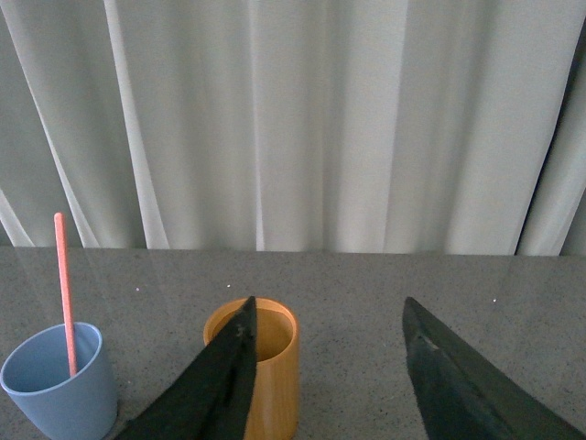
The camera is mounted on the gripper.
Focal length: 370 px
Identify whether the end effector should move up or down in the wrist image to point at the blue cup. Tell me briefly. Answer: Camera frame says down.
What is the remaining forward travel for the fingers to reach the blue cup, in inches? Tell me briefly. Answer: Close to 4.4 in.
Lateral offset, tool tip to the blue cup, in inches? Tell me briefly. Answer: 7.9 in left, more or less.
